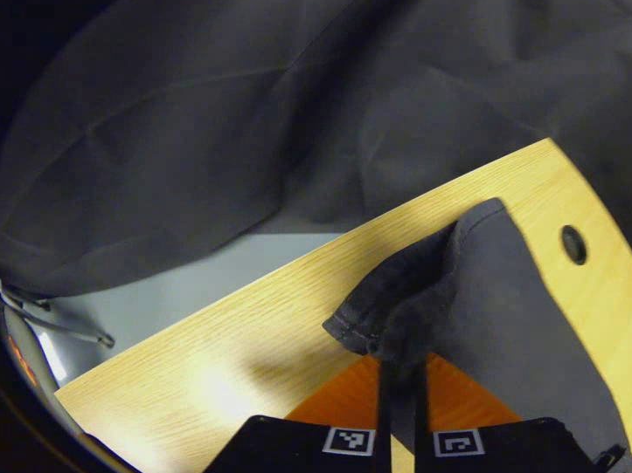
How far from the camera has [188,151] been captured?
17.98 inches

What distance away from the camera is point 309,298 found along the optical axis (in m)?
0.181

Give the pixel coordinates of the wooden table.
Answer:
(211,358)

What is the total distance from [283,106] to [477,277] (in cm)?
42.7

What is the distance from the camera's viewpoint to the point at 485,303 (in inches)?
6.88

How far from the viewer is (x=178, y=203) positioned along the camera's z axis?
0.592 metres

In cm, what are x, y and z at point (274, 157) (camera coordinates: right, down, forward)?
(-9.7, -18.7, 57.3)

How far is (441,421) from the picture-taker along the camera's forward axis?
0.062 metres

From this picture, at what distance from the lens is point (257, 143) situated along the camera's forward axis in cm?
50.8

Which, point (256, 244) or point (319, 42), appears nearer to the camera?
point (319, 42)

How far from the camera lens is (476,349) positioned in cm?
15.8

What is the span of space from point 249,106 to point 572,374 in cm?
58.6

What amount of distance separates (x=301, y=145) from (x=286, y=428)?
57.4 cm

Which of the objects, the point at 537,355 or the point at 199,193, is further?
the point at 199,193

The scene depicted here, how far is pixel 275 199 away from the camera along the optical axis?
757 mm

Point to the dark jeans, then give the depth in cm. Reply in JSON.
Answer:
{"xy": [491, 305], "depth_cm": 17.5}

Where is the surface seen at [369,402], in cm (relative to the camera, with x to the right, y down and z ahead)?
(1.4, 6.6, 8.1)

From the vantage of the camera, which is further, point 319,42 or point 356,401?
point 319,42

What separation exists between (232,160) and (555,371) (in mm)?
615
